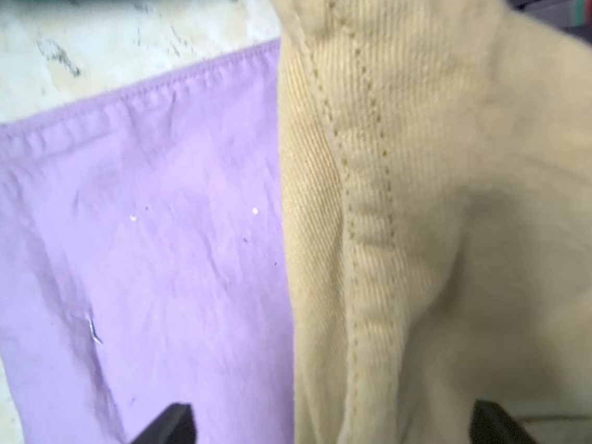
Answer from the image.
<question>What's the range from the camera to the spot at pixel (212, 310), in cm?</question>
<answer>17.2cm</answer>
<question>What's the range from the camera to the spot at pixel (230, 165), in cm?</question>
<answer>19.0cm</answer>
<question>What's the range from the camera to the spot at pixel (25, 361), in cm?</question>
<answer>16.5cm</answer>
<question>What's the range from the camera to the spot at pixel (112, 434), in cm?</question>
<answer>15.9cm</answer>
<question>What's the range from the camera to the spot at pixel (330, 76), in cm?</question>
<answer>7.1cm</answer>
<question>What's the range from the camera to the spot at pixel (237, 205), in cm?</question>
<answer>18.5cm</answer>
